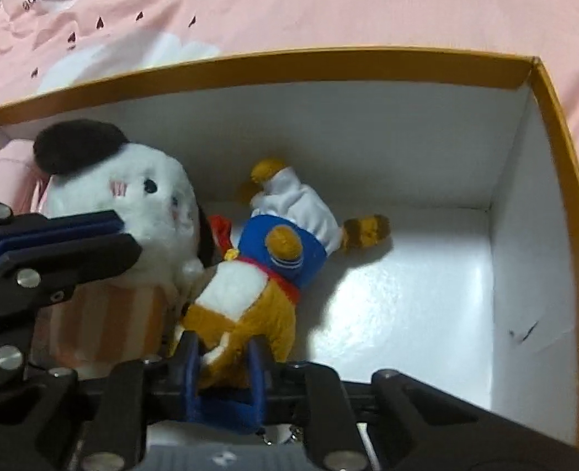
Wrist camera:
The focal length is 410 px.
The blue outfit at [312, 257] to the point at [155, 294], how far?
approximately 2.8 in
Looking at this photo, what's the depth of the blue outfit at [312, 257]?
approximately 7.3 in
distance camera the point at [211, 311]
approximately 5.7 in
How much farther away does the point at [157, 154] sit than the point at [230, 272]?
approximately 1.1 in
